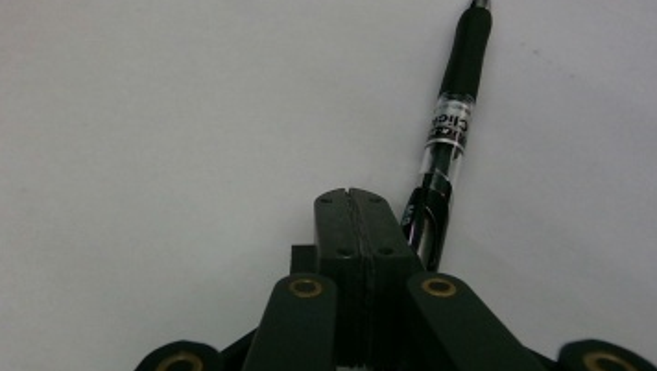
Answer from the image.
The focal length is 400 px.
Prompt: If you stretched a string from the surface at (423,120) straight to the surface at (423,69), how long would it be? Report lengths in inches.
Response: 0.8in

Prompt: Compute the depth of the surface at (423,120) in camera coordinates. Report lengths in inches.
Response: 5.3in

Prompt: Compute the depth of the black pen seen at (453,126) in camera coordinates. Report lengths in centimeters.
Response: 12.7cm

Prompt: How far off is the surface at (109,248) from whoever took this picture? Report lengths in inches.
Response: 4.4in

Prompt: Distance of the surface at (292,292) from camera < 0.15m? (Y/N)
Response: Y

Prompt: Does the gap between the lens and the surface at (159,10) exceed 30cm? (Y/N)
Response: N

